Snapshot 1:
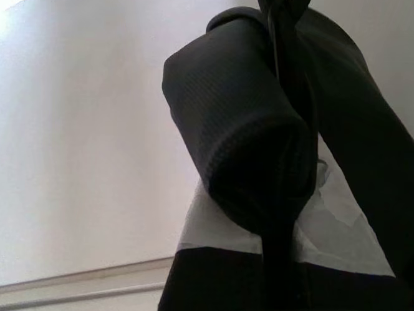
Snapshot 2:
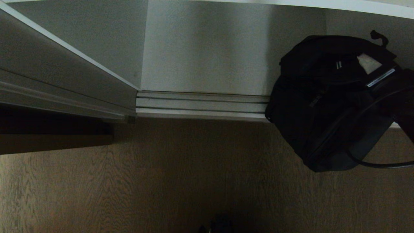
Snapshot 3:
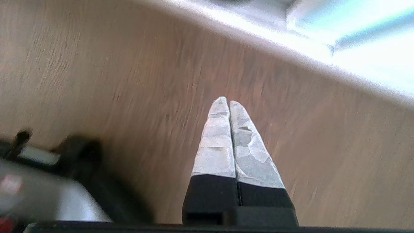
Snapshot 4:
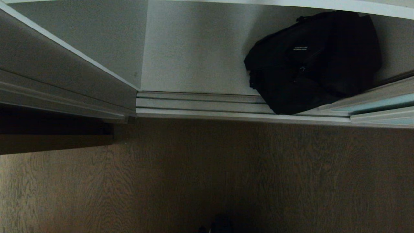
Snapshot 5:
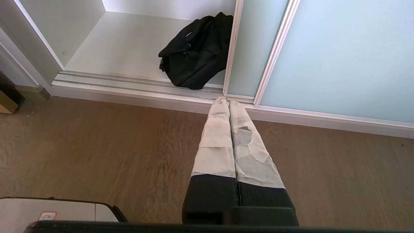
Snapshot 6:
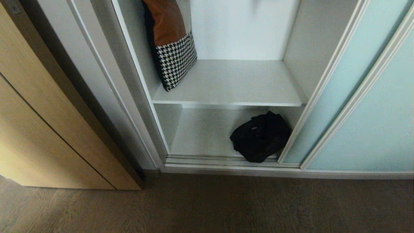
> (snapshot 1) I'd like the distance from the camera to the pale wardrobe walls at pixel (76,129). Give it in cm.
I'd estimate 62.3 cm.
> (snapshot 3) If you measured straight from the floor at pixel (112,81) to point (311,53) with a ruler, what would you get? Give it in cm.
Roughly 52.7 cm.
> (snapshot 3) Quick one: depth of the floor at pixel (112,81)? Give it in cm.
I'd estimate 59.0 cm.
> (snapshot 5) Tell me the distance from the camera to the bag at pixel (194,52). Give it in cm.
Roughly 80.0 cm from the viewpoint.
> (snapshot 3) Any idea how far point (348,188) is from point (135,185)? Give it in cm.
64.6 cm
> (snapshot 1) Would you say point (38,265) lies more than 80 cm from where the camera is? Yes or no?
No
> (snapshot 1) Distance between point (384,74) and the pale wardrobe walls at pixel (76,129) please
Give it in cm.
roughly 44.6 cm
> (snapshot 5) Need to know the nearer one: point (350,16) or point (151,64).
It looks like point (350,16) is nearer.
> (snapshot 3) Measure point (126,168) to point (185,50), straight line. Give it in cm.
Around 39.0 cm, point to point.
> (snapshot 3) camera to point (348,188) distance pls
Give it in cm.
Somewhere near 62.8 cm.
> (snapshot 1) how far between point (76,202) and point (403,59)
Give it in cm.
46.2 cm
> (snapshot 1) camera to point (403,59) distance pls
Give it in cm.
It's roughly 37.5 cm from the lens.
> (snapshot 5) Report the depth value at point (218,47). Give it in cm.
Point (218,47) sits about 75.1 cm away.
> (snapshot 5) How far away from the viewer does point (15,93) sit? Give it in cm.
Depth: 90.5 cm.
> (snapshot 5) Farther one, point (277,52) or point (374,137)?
Point (374,137) is deeper.
